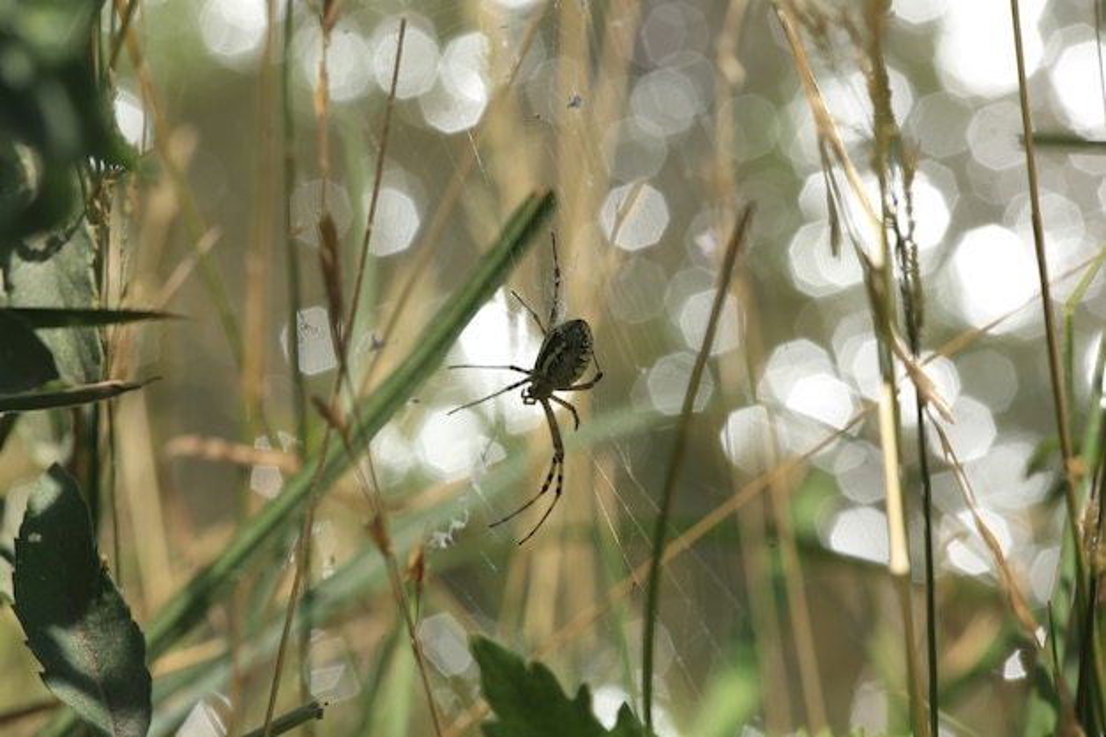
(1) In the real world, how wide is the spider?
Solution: Somewhere near 1.0 in.
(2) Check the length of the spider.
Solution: It measures roughly 2.1 in.
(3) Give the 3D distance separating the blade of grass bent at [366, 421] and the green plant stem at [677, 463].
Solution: 2.1 in or so.
